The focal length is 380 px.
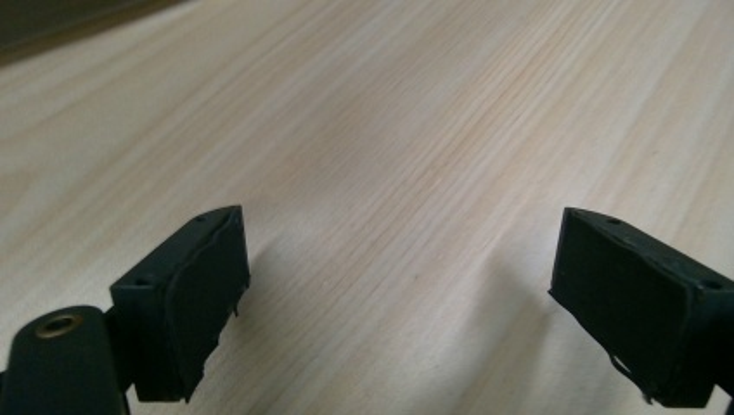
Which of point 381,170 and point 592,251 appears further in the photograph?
point 381,170

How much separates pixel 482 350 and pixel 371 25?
4.73 inches

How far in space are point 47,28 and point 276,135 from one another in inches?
3.68

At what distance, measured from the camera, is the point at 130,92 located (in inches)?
4.90

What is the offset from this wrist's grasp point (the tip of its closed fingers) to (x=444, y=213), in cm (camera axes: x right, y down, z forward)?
(1.4, -0.6, 0.1)

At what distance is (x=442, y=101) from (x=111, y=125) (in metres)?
0.109

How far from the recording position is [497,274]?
109 millimetres

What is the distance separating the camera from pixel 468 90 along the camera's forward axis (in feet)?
0.440

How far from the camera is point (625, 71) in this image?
0.143m

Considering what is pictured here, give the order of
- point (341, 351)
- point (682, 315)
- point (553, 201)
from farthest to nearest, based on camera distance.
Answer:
point (553, 201)
point (341, 351)
point (682, 315)

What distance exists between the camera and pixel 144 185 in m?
0.112

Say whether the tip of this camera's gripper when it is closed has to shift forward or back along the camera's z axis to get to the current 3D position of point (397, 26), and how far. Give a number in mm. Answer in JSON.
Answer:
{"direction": "forward", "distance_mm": 31}

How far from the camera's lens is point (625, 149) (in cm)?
12.8

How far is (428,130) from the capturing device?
0.126 metres

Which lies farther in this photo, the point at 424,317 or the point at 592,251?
the point at 424,317

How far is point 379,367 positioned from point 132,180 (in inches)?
3.55

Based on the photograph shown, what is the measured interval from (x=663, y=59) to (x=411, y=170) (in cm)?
11.5

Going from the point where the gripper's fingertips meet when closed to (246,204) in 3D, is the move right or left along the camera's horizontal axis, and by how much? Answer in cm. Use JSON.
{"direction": "left", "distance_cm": 4.5}

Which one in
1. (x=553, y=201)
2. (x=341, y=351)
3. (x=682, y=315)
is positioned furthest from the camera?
(x=553, y=201)

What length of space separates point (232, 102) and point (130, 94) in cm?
3.4

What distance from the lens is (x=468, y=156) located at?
0.405 feet

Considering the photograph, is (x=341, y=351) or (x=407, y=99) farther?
(x=407, y=99)

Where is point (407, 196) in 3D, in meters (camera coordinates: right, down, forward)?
(0.013, -0.004, 0.116)

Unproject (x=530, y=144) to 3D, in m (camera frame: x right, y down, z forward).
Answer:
(0.055, -0.021, 0.127)

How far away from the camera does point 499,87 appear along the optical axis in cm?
13.6

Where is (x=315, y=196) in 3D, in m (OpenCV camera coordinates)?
(-0.016, -0.003, 0.114)

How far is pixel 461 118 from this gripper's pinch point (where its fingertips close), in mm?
47
